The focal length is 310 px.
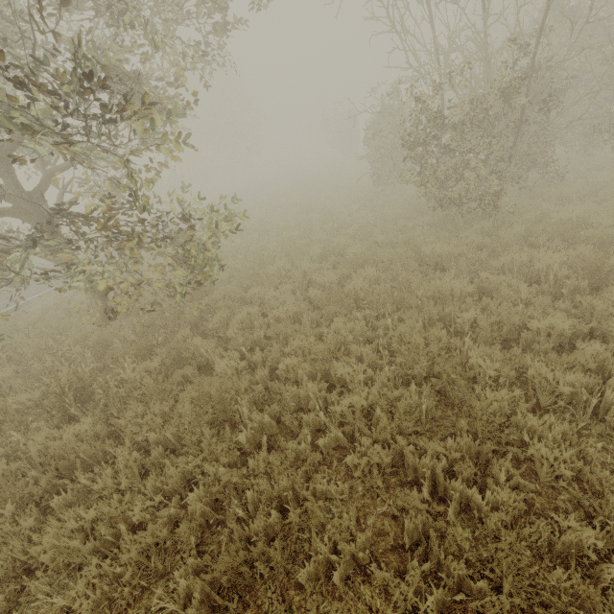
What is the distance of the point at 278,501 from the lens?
325 cm

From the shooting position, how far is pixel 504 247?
23.0ft

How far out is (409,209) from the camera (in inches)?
444

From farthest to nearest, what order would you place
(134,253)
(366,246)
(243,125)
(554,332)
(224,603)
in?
1. (243,125)
2. (366,246)
3. (134,253)
4. (554,332)
5. (224,603)

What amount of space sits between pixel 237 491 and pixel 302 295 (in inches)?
195

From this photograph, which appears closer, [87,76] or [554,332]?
[87,76]

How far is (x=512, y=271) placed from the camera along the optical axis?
6.20m

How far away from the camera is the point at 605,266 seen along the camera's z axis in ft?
17.1

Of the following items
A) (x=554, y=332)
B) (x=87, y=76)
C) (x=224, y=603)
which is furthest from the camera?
(x=554, y=332)

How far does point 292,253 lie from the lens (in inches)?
337

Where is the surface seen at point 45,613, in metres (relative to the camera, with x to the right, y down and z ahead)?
(-2.51, 2.95, 2.95)

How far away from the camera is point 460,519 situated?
2.93m

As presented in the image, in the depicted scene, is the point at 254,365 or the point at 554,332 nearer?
the point at 554,332

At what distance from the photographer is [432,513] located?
9.91 ft

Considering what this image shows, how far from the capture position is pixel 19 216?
6539mm

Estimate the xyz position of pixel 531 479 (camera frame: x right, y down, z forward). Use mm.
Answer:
(2267, 1743, 3107)

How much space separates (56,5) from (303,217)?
9.93 meters

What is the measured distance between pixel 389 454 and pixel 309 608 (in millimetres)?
1585

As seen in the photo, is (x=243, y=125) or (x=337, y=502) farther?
(x=243, y=125)

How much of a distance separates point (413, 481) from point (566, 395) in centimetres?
213

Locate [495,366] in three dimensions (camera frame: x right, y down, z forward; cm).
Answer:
(251, 80, 409)

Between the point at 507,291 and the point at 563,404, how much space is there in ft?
8.46
